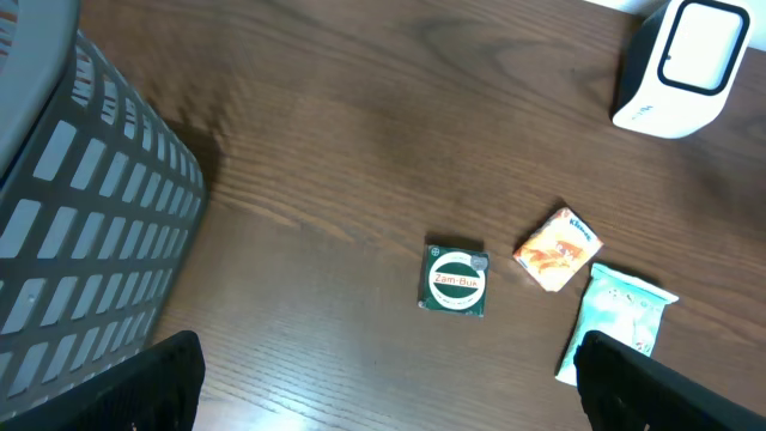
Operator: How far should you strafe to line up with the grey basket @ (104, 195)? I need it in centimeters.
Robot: Looks like 15.3cm left.
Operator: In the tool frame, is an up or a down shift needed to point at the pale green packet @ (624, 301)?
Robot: Shift down.
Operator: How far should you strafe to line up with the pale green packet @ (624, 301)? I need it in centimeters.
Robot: Looks like 24.2cm right.
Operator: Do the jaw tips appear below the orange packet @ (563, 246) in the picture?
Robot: Yes.
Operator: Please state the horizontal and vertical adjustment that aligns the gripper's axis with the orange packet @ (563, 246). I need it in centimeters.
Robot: It's 18.1cm right and 12.8cm down.
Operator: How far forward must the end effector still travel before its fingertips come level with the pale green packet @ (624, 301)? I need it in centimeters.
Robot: The pale green packet @ (624, 301) is 24.2cm ahead.
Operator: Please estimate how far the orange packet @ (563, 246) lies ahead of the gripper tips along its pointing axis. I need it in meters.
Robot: About 0.269m.
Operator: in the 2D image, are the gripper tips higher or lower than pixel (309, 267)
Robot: The gripper tips are lower in the 2D image.
